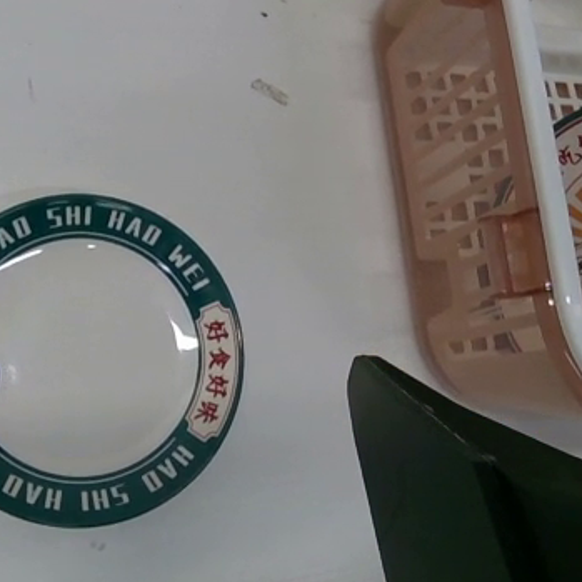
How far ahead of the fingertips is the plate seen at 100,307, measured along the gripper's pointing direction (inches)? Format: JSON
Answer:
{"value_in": 6.8}
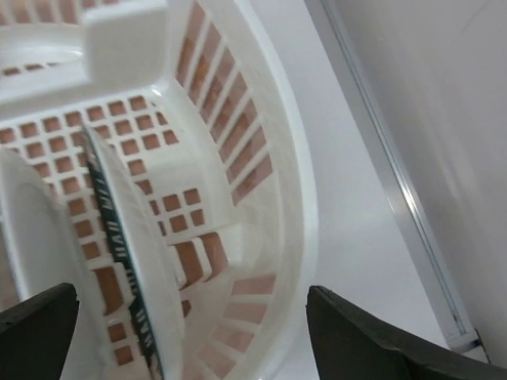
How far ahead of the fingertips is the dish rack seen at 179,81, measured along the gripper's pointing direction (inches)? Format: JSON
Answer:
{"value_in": 11.3}
